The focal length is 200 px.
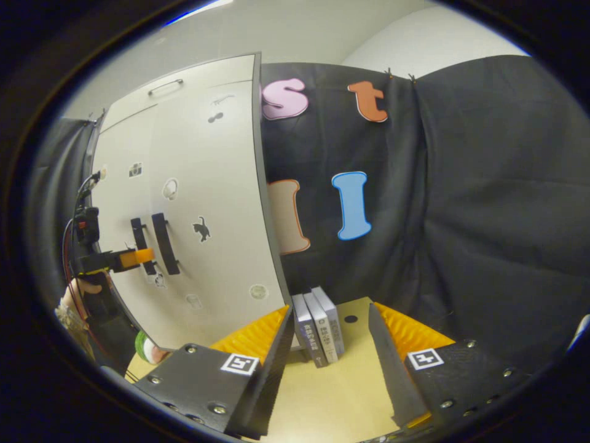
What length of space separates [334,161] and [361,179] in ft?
0.466

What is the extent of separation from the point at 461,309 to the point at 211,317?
1.025 metres

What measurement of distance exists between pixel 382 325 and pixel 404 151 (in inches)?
36.12

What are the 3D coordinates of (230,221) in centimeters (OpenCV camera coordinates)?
(-13.7, 0.0, 40.4)

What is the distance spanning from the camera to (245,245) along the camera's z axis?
1.360ft

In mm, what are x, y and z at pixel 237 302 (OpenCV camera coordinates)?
(-144, 216, 425)

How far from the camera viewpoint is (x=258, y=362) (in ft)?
0.223

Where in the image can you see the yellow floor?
(338, 394)

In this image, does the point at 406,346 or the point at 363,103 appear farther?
the point at 363,103

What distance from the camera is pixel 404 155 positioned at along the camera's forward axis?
0.763m

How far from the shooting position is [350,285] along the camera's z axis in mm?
867

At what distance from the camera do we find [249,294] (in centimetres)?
42.8

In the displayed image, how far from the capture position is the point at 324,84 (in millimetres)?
699

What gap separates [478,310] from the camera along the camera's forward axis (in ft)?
1.620

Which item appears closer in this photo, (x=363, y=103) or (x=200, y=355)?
(x=200, y=355)

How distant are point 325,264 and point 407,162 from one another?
645 mm

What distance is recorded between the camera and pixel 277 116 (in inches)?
26.99

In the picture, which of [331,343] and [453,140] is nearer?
[331,343]
